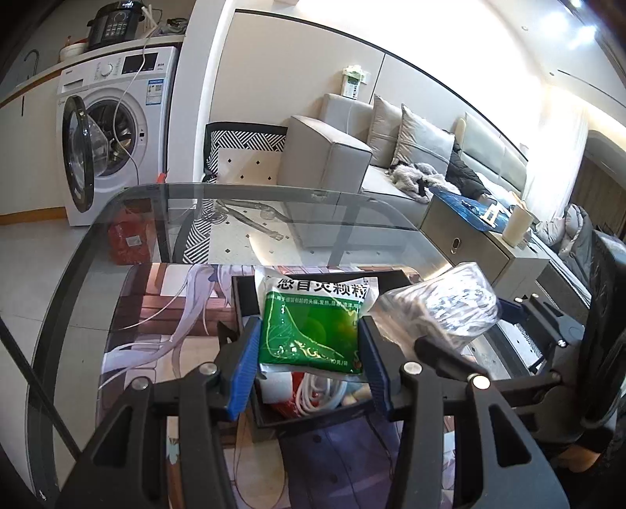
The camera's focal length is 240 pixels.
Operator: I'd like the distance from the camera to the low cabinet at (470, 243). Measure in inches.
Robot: ~27.4 in.
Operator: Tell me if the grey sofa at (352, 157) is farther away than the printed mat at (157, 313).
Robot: Yes.
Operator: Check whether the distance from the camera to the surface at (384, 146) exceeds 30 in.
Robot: Yes.
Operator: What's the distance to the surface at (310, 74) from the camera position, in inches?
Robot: ~46.6 in.
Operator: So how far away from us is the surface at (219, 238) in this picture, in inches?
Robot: ~13.7 in.
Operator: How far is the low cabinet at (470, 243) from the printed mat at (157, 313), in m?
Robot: ~0.867 m.
